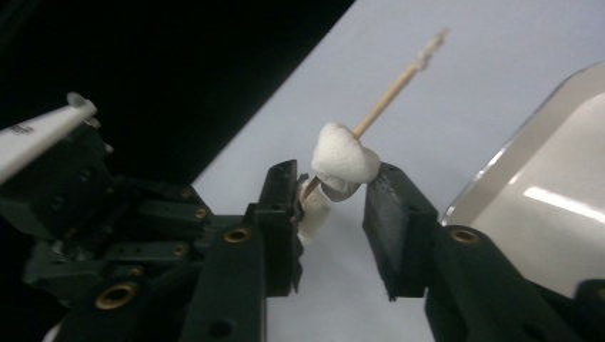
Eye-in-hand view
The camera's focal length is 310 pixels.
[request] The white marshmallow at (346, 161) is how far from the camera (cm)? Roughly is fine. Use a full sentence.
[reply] The depth of the white marshmallow at (346, 161) is 9 centimeters.
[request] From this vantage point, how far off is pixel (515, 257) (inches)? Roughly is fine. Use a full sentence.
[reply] Pixel (515, 257) is at a depth of 6 inches.
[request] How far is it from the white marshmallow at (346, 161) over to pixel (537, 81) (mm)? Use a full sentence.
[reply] A straight line from the white marshmallow at (346, 161) to pixel (537, 81) would be 198 millimeters long.
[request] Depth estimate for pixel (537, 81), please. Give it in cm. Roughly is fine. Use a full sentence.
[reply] The z-distance from the camera to pixel (537, 81) is 21 centimeters.
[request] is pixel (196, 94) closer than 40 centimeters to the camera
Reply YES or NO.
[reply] NO.
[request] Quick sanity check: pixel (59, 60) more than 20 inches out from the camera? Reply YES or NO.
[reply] YES.
